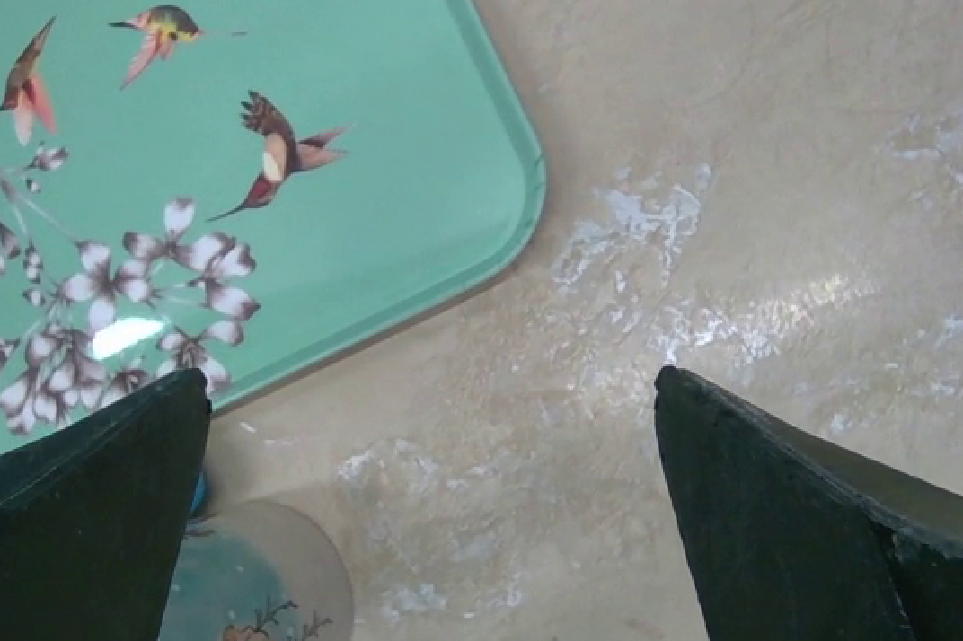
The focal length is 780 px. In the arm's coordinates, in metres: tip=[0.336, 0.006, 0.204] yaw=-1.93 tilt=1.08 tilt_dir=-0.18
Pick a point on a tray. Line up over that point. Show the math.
Tray: pixel (151, 155)
Going straight down, the gripper lands at: (571, 457)
Error right in the image ≈ -0.203 m
Error up in the image ≈ 0.152 m
Image right, in the arm's axes = (cos(yaw), sin(yaw)) = (cos(-1.93), sin(-1.93)) = (-0.352, -0.936)
Image up, in the arm's axes = (-sin(yaw), cos(yaw)) = (0.936, -0.352)
Move = error right * image right + error up * image up = -0.203 * (-0.352, -0.936) + 0.152 * (0.936, -0.352) = (0.214, 0.137) m
New position = tip + move = (0.336, 0.006) + (0.214, 0.137) = (0.550, 0.143) m
Length of the move = sqrt(0.214^2 + 0.137^2) = 0.254 m
Lined up before moving (within 0.02 m)? 0.254 >= 0.02, so no
